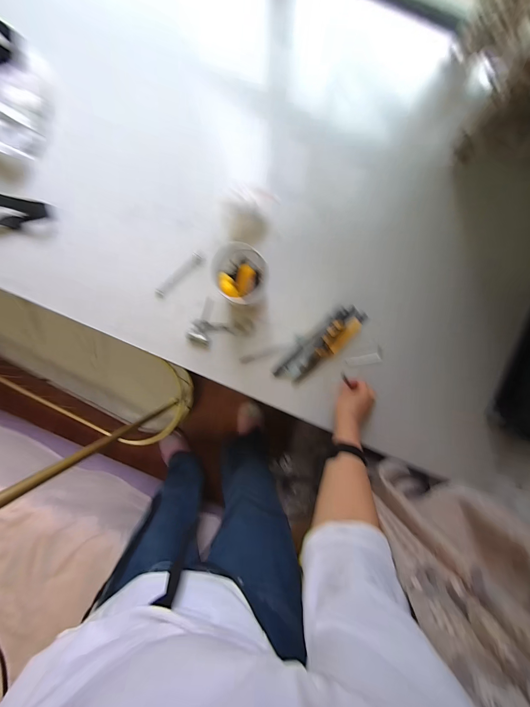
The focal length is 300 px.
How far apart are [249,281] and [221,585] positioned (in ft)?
1.44

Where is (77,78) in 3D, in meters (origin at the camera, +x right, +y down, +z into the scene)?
(-0.407, -0.595, 0.644)

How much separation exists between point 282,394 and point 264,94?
88.0 cm

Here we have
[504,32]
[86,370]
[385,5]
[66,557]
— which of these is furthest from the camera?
[86,370]

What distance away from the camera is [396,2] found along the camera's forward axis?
63.3 centimetres

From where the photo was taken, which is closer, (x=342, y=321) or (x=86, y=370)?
(x=342, y=321)

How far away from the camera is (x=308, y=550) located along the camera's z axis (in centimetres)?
32.3

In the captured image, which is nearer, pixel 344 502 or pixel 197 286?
pixel 344 502

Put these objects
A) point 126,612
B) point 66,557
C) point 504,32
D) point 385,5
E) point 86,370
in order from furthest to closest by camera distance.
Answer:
point 86,370, point 66,557, point 385,5, point 504,32, point 126,612

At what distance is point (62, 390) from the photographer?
1147 millimetres

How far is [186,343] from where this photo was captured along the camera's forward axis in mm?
624

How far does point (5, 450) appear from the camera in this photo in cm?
103.7

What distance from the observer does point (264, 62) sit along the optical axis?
805 millimetres

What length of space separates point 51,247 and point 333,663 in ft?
2.69

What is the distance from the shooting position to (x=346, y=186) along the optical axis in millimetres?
1069

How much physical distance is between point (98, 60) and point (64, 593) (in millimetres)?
1281

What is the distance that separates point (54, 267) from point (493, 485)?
1.06 meters

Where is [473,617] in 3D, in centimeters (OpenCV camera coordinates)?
(18.4, 23.2, 26.1)

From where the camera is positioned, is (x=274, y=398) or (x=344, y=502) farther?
(x=274, y=398)

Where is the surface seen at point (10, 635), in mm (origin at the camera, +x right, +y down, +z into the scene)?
(-655, 725, 763)

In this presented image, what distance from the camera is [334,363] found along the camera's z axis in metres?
0.63

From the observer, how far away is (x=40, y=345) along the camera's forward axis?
1139 millimetres

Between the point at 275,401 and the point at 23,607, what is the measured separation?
0.86m
